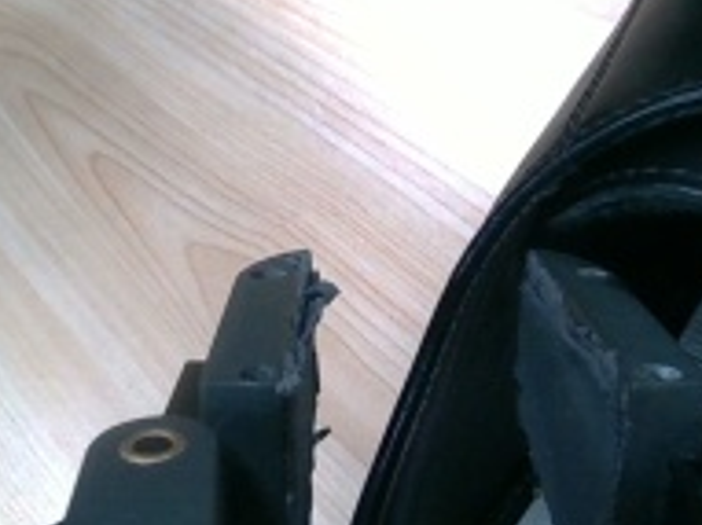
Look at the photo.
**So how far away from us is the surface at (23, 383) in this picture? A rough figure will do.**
~0.26 metres

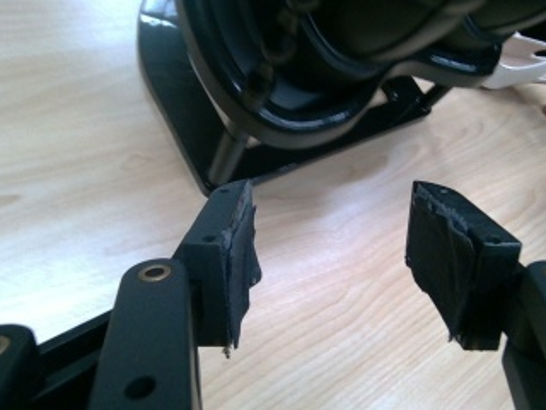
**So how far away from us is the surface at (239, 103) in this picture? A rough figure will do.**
~0.19 metres

